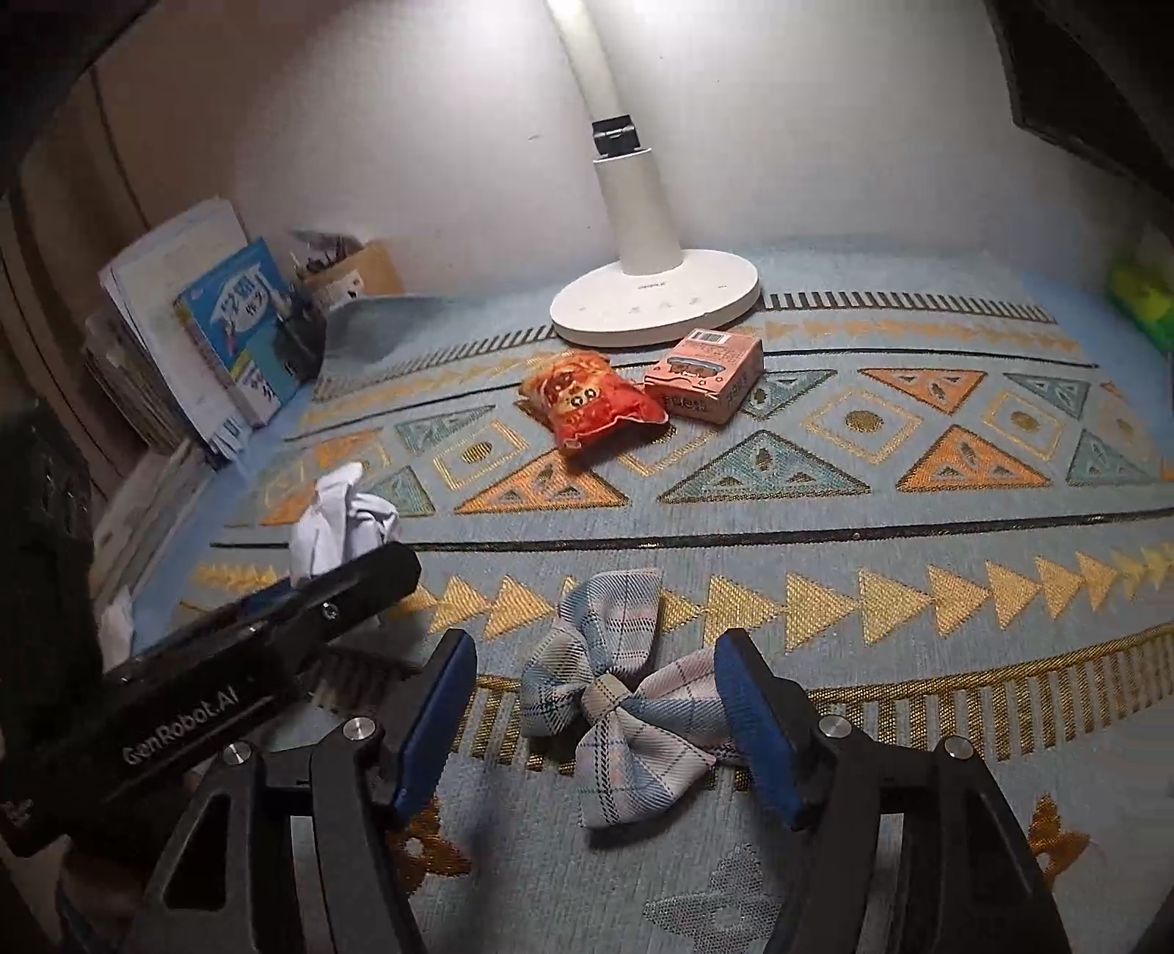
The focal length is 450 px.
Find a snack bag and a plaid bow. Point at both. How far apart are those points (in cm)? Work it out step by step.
Snack bag: pixel (577, 392), depth ≈ 20.7 cm
Plaid bow: pixel (642, 750), depth ≈ 11.0 cm
Difference across the image ≈ 12.4 cm
Depth difference = 20.7 - 11.0 = 9.7 cm
Total distance = √(difference across the image² + depth difference²) = √(12.4² + 9.7²) = 15.7 cm
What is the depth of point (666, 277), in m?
0.30
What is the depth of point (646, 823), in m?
0.10
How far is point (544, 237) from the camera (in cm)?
37.1
